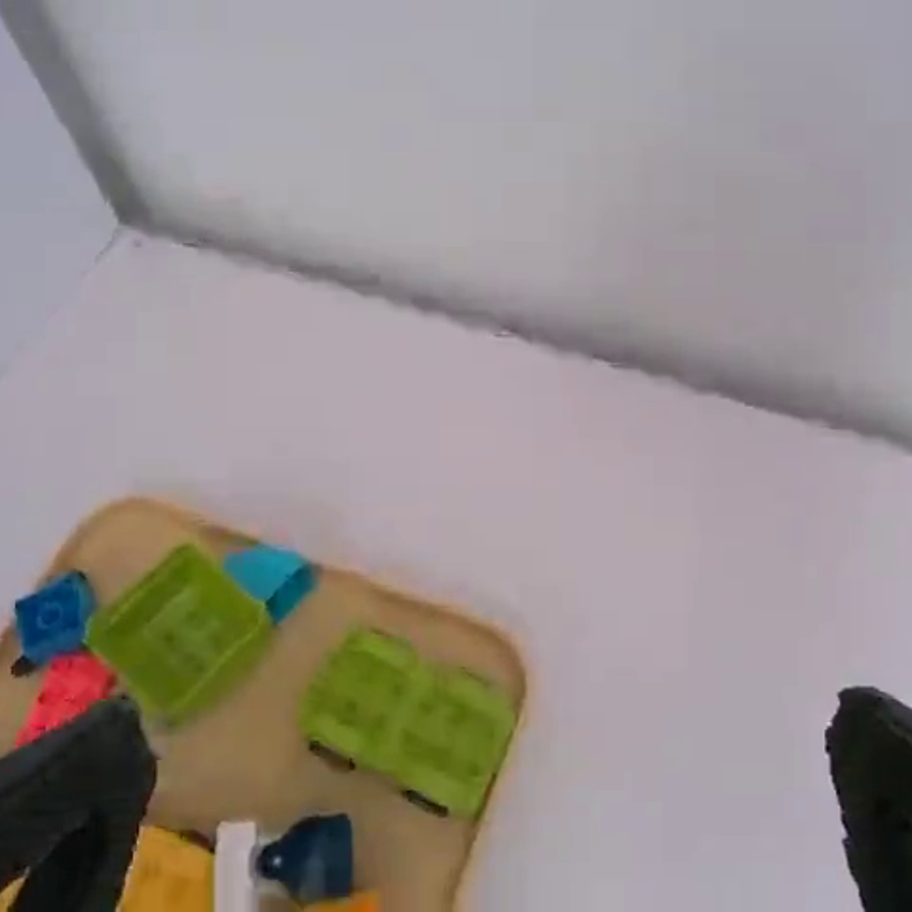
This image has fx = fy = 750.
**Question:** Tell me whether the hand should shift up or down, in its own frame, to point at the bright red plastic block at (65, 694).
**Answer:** To aim directly at the bright red plastic block at (65, 694), the end effector must shift, in its own frame, down.

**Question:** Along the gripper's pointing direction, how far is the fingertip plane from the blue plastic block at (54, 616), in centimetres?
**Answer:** 23.1cm or so.

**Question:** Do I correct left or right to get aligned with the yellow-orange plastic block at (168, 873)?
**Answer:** Left, judging by the image.

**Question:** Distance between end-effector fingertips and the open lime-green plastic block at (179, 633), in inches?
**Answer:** I estimate 12.3in.

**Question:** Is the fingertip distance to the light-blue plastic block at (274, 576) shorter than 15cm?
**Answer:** no

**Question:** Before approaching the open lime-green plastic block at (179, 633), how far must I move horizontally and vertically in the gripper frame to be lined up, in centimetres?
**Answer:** It's 15.2cm to the left and 16.2cm down.

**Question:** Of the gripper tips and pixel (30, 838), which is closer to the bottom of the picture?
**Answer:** Pixel (30, 838) is nearer the bottom of the picture than the gripper tips.

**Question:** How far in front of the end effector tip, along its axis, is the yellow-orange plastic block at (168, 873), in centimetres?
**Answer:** Approximately 13.3cm.

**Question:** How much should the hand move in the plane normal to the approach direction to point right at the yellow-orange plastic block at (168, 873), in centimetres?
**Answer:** It's 13.6cm to the left and 22.1cm down in the gripper's frame.

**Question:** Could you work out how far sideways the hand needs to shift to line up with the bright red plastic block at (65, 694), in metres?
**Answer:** About 0.210m to the left, I think.

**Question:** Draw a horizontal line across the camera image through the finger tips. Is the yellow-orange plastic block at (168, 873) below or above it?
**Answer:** The yellow-orange plastic block at (168, 873) appears below the finger tips in the camera image.

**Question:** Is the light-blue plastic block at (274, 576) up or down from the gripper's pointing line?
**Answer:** For pointing at the light-blue plastic block at (274, 576), the required vertical shift in the gripper's frame is down.

